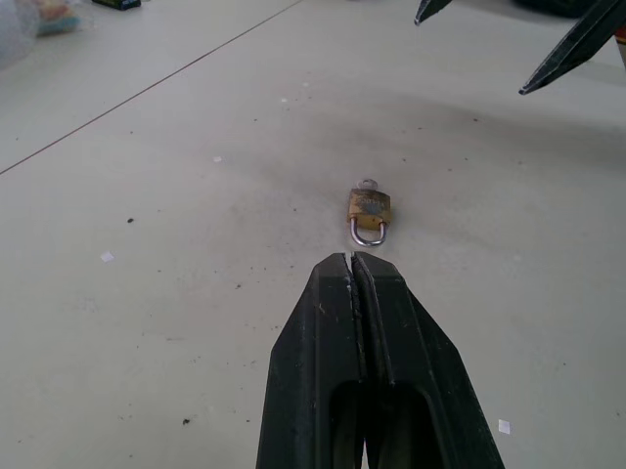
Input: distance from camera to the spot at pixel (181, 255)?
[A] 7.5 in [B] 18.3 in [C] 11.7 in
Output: [A]
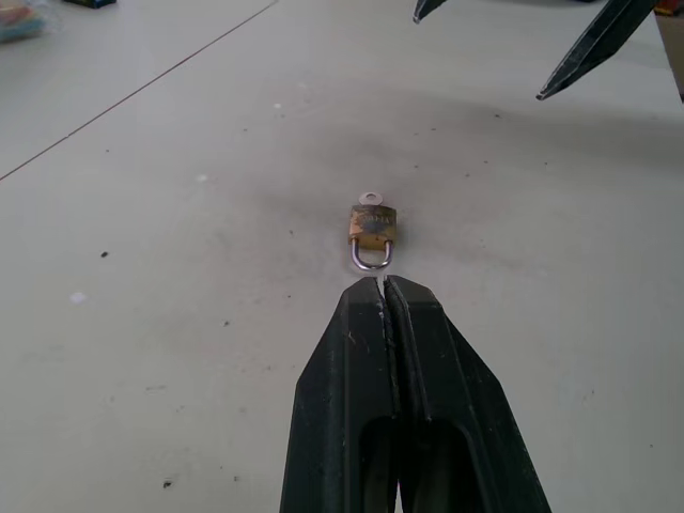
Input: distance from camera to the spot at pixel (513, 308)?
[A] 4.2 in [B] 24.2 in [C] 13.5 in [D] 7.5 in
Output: [D]
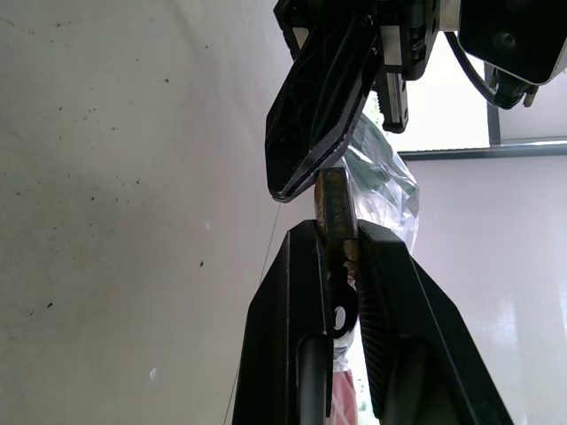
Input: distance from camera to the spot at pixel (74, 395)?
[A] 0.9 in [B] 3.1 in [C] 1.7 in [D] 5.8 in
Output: [D]
